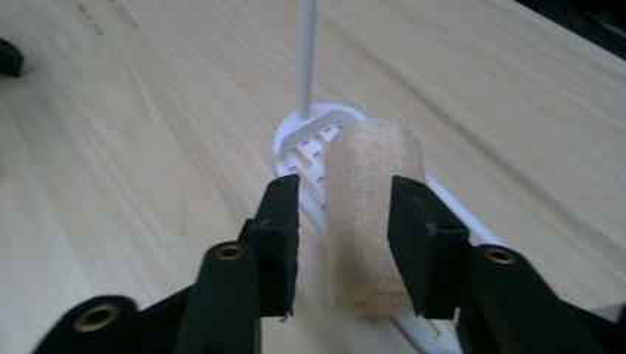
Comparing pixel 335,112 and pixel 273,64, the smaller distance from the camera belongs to pixel 335,112.
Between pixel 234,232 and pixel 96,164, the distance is 9.6 centimeters.
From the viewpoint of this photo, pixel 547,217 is 18.8 centimeters away.
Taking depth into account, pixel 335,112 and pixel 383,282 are 12.2 centimeters apart.
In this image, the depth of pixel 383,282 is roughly 11.1 centimeters.
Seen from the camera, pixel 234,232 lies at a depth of 17.4 centimeters.
